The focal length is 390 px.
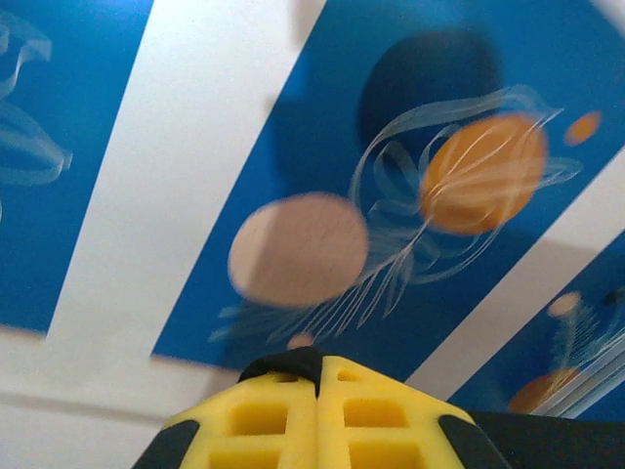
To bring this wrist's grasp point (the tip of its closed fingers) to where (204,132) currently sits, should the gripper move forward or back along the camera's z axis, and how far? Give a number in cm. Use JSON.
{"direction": "forward", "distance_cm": 27.5}

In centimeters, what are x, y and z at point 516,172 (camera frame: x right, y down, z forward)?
(24.8, -7.5, 46.6)

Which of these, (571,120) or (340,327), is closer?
(571,120)

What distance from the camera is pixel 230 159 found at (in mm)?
389

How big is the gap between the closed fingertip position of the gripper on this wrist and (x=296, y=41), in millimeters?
323

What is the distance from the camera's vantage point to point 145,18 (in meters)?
0.31

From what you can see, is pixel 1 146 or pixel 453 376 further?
pixel 453 376

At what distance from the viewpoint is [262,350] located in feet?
1.81

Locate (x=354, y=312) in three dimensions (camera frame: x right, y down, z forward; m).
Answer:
(0.058, 0.111, 0.545)

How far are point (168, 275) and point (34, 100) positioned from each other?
216 millimetres

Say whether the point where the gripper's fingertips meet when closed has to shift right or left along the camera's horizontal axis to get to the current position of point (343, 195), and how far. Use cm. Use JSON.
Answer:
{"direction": "right", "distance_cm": 3.3}

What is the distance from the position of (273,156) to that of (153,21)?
0.16m

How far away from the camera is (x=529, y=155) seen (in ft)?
1.50

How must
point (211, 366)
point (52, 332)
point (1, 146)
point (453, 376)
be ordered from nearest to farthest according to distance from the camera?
point (1, 146), point (52, 332), point (211, 366), point (453, 376)

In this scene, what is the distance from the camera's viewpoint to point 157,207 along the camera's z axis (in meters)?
0.40

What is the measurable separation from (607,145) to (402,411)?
550 mm

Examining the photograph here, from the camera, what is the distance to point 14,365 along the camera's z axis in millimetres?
481

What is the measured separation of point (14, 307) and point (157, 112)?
0.952 ft

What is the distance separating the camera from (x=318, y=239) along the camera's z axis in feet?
1.52

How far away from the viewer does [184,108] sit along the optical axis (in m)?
0.35

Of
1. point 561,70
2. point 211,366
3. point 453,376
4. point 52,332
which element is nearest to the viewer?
point 561,70

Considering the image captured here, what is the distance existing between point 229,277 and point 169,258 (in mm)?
73

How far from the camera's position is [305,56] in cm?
34.9

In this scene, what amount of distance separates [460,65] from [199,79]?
0.833ft

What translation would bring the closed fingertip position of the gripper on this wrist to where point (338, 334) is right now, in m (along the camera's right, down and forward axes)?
(0.036, 0.113, 0.471)

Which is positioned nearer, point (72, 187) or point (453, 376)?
point (72, 187)

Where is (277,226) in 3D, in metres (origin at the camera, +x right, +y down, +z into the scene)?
(-0.040, -0.009, 0.443)
